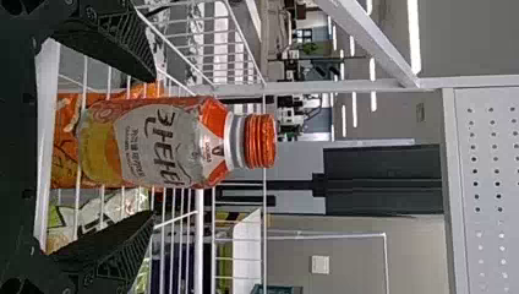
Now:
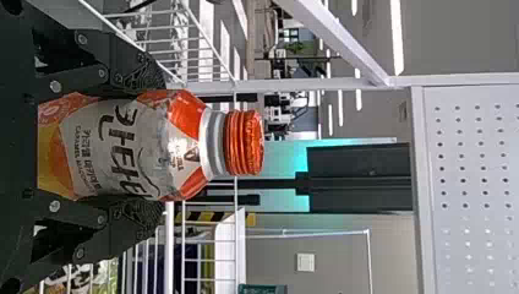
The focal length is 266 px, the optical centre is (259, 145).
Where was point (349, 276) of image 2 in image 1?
[365, 279]
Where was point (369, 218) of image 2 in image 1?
[385, 221]
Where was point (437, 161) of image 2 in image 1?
[470, 163]
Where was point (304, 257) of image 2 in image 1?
[318, 259]
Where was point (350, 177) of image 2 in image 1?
[368, 178]
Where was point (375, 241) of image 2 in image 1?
[392, 244]
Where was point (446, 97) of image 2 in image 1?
[478, 99]
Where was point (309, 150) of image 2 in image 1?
[325, 151]
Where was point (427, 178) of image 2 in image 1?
[459, 180]
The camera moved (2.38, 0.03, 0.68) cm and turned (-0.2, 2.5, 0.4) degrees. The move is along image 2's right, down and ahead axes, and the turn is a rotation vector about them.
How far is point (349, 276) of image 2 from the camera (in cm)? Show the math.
Same point in image 1: (365, 279)
Lens distortion: small
Corrected for the turn = (365, 279) rotated by (0.2, -2.5, -0.4) degrees = (353, 275)
Shift in x = 353 - 349 = 4 px, too small to triangulate
Depth by eye ~ 185.4 cm
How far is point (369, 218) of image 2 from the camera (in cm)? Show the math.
Same point in image 1: (385, 221)
Lens distortion: small
Corrected for the turn = (385, 221) rotated by (0.2, -2.5, -0.4) degrees = (371, 218)
Shift in x = 371 - 369 = 2 px, too small to triangulate
Depth by eye ~ 189.1 cm
